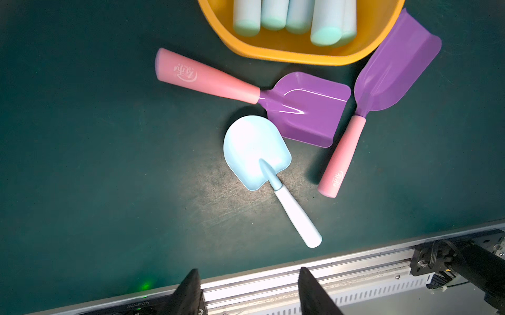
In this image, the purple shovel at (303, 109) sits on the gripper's right.
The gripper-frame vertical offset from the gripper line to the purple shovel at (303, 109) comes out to 5 centimeters up.
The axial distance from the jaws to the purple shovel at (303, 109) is 15 centimeters.
